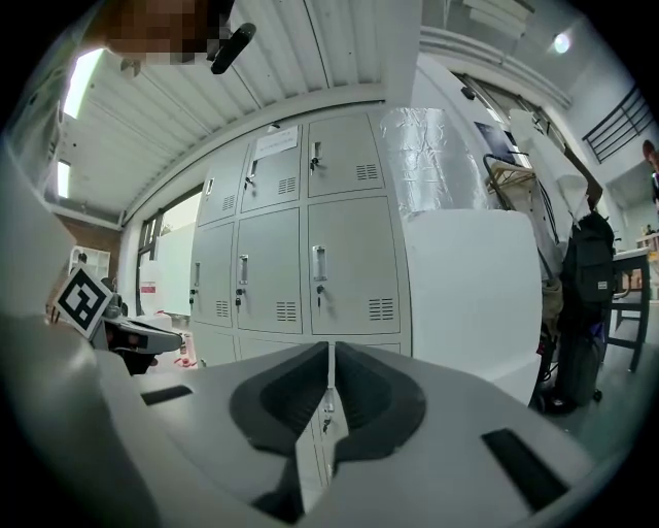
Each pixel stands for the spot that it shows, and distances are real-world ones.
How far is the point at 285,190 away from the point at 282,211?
9.0 cm

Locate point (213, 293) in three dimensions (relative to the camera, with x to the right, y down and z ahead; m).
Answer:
(-0.488, 0.116, 0.547)

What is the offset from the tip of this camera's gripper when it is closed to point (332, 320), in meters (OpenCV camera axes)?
(0.008, 0.110, 0.341)

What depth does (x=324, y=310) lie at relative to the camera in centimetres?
45.5

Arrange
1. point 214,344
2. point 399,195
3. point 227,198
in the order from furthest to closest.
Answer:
point 227,198, point 214,344, point 399,195

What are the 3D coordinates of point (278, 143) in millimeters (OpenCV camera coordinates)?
(-242, -552, 581)

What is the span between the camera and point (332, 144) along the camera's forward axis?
0.53 meters

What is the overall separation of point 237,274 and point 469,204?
92.6 centimetres

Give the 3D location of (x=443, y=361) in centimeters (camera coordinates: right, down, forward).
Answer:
(30.0, 25.9, 32.6)

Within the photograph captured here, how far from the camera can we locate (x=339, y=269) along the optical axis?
0.46 meters

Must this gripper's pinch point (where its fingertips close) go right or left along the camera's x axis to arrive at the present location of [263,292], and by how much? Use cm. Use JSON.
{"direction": "left", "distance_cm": 22.8}

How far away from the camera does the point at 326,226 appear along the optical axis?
0.48 metres

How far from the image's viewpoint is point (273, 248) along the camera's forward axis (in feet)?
1.68

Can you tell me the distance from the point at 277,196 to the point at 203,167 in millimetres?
1960

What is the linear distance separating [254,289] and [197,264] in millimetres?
370

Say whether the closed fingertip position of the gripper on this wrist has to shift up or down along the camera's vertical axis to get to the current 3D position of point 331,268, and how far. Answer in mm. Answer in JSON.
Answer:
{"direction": "up", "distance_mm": 43}

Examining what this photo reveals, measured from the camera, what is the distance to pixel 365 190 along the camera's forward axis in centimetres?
47.7

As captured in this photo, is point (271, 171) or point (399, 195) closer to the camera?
point (399, 195)

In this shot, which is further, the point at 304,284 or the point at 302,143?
the point at 302,143

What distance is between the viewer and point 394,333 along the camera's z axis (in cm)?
40.8

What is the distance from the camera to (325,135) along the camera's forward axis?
1.768ft

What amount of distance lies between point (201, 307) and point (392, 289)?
2.529ft

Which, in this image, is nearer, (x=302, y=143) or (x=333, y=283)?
(x=333, y=283)

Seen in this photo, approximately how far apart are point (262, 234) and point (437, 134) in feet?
2.95

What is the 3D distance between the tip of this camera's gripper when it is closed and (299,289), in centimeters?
38.4

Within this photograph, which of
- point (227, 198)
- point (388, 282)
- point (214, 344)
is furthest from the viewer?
point (227, 198)

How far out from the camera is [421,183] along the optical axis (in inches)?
19.61
